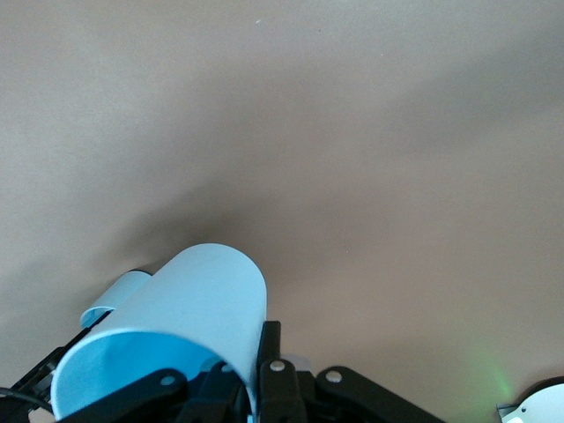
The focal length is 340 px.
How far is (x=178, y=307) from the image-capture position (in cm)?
11.7

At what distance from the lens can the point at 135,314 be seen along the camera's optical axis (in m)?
0.113

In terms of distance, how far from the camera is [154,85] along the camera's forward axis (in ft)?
1.141

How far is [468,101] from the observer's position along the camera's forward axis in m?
0.338

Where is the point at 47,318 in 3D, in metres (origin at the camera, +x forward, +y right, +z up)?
(0.512, -0.359, -0.160)

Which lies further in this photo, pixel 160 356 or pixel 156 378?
pixel 160 356

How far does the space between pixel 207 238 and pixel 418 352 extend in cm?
35.7

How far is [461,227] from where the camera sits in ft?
1.330

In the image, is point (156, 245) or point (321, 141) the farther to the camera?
point (156, 245)

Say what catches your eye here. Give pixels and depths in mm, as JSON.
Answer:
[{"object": "cup", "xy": [175, 308], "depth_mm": 116}]

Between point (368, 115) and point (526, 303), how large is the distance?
0.343 m

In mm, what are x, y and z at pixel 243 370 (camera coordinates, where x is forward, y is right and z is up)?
(115, -14, -54)

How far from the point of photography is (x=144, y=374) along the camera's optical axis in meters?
0.161

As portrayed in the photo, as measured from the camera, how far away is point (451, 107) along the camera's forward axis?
342mm

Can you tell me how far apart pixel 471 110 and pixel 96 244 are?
470 mm

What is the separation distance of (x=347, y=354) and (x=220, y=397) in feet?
1.535

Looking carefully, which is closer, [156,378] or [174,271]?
[156,378]

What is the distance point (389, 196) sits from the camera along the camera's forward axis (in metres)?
0.392
